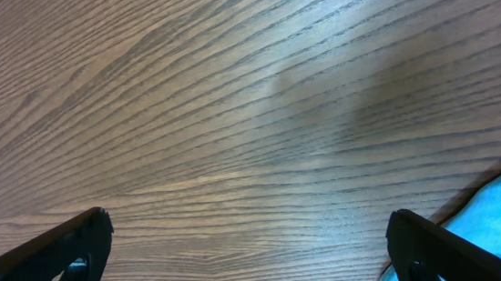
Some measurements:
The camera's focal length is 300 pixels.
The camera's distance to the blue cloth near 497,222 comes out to 0.169 m.
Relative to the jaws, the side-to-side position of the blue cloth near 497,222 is 0.143 m right.
